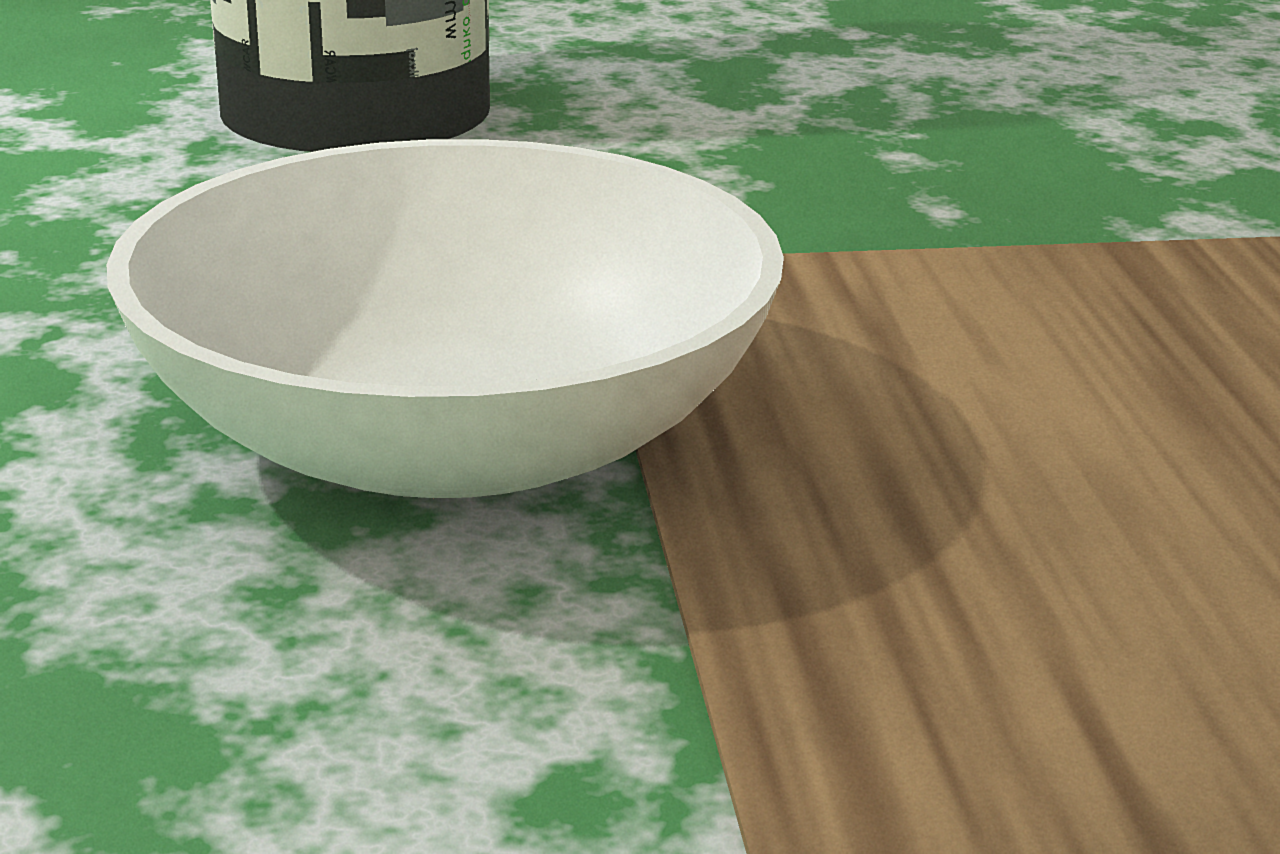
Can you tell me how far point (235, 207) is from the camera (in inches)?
12.73

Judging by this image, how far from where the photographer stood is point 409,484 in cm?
27.3

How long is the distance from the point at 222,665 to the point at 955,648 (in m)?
0.091

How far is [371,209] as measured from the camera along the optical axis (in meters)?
0.337

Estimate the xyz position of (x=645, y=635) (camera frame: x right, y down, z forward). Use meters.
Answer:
(0.001, 0.027, 0.264)

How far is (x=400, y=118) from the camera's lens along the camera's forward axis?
423 mm

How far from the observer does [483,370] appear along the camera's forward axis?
1.050 ft

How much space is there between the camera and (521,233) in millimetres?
339

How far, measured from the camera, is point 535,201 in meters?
0.339

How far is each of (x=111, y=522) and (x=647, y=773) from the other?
93 mm

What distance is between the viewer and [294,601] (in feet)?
0.885

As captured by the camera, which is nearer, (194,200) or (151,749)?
(151,749)

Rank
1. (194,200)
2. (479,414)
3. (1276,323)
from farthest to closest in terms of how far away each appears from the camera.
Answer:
(1276,323) > (194,200) > (479,414)

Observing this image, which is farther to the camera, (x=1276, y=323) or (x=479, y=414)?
(x=1276, y=323)

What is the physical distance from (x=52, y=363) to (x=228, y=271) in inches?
1.42

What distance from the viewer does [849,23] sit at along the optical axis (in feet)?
1.690

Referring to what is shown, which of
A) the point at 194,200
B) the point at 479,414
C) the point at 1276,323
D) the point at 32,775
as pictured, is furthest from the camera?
the point at 1276,323

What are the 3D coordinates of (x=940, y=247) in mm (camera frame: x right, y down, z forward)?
(56, -33, 383)

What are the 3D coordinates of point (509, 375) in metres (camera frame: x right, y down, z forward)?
(-0.020, -0.008, 0.319)

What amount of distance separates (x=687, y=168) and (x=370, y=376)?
4.81 inches

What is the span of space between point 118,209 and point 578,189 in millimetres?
106

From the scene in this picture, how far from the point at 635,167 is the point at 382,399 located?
0.090m
